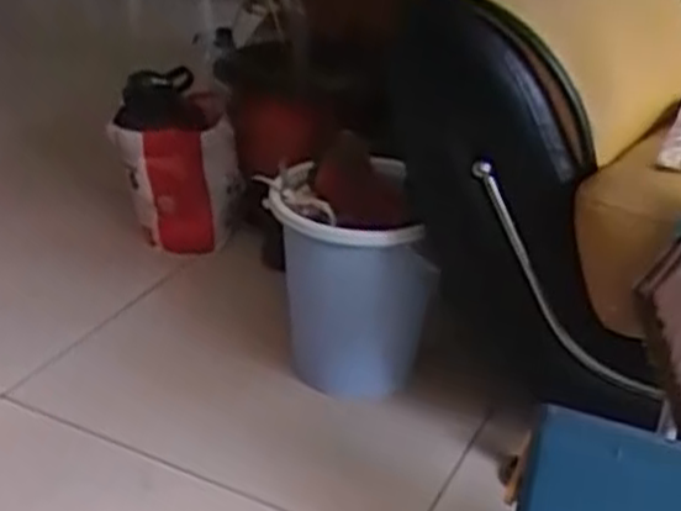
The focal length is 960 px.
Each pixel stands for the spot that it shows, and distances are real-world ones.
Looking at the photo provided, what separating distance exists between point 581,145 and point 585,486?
353mm

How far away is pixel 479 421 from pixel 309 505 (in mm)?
271

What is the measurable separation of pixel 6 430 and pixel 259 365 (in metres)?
0.357

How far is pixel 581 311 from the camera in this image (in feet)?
3.438

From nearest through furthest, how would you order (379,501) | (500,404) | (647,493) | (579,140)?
(647,493) → (579,140) → (379,501) → (500,404)

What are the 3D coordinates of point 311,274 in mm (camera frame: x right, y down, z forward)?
(-39, 26, 1293)

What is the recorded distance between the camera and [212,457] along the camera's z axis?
120.0 centimetres

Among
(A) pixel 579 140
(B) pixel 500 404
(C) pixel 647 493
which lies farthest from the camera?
(B) pixel 500 404

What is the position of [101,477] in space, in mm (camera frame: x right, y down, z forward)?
(-300, 278, 1200)

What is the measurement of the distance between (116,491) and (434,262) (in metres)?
0.489

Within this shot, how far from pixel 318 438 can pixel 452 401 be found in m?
0.217

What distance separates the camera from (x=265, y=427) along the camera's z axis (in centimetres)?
123.8

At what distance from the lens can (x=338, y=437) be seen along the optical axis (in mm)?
1191

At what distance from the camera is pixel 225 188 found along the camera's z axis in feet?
5.499

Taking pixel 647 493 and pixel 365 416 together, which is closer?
pixel 647 493

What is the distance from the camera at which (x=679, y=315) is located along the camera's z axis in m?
0.817

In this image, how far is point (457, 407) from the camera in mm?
1307

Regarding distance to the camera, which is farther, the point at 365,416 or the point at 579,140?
the point at 365,416

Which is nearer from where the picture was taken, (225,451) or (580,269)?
(580,269)

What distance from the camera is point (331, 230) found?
122.6 cm

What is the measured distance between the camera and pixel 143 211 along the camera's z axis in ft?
5.462

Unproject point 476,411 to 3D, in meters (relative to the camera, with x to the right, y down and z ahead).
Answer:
(0.183, 0.209, 1.282)

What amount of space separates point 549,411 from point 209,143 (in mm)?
931
